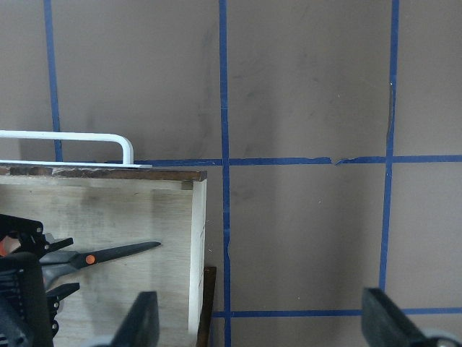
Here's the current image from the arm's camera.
[request] Quick check: fingertips to the white bar handle, along the approach axis, how far (m)?
[reply] 0.189 m
[request] Which way should I jog the tool to line it up with the white bar handle, left or right?
[reply] left
[request] Relative to the claw's center line in the wrist camera, how far up or down is the white bar handle (m)?
[reply] 0.082 m up
